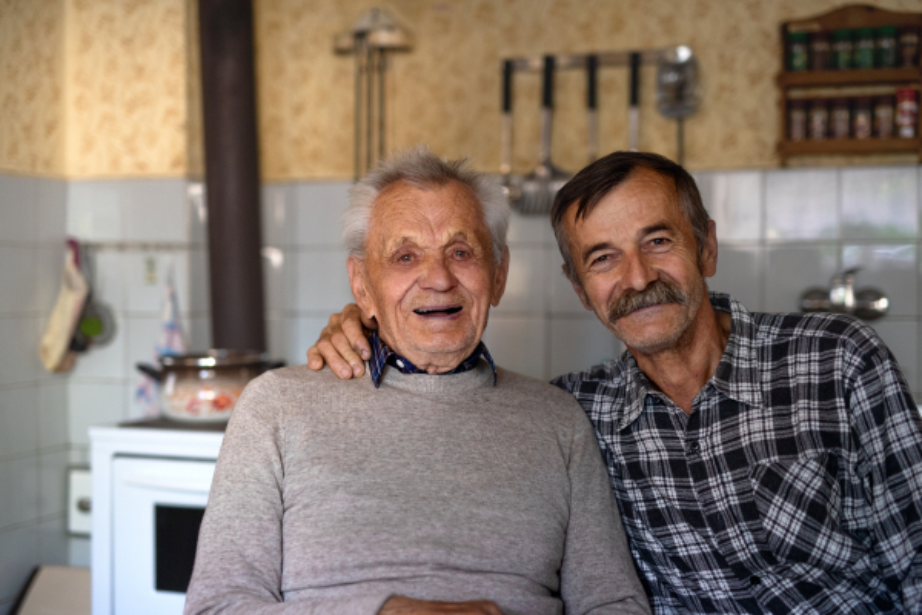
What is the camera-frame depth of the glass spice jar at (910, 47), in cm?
236.9
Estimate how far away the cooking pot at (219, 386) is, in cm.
184.4
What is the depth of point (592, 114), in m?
2.549
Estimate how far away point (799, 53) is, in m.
2.438
